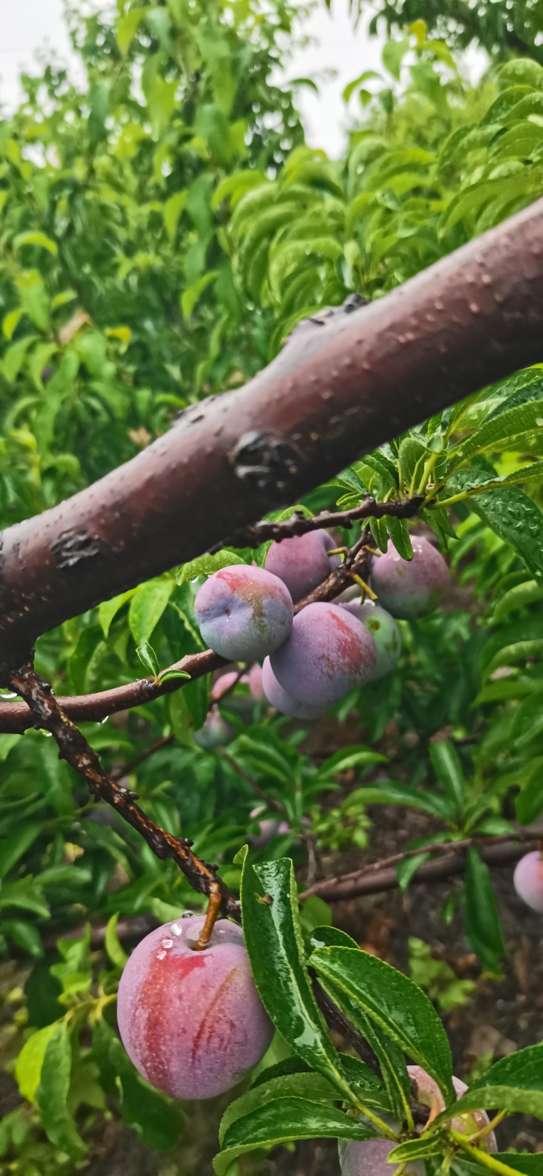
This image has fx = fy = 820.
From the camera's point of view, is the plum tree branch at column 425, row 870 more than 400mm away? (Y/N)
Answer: Y
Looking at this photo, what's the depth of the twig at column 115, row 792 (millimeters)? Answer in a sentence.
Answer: In this image, the depth of the twig at column 115, row 792 is roughly 221mm.
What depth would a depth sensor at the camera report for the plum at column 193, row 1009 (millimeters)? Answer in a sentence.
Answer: The range from the camera to the plum at column 193, row 1009 is 220mm.
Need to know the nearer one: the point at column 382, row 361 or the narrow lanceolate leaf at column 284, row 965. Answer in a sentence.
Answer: The nearer to the camera, of the point at column 382, row 361 and the narrow lanceolate leaf at column 284, row 965, is the point at column 382, row 361.
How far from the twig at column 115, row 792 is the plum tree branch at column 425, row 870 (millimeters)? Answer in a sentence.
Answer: The twig at column 115, row 792 lies at a distance from the plum tree branch at column 425, row 870 of about 305mm.
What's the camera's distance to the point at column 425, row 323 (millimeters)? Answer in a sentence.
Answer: The camera's distance to the point at column 425, row 323 comes out to 144mm.
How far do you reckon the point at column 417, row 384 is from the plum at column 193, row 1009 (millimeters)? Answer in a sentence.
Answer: The plum at column 193, row 1009 lies at a distance from the point at column 417, row 384 of about 174mm.
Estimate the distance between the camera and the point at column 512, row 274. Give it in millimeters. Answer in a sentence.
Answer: In camera coordinates, the point at column 512, row 274 has a depth of 138mm.
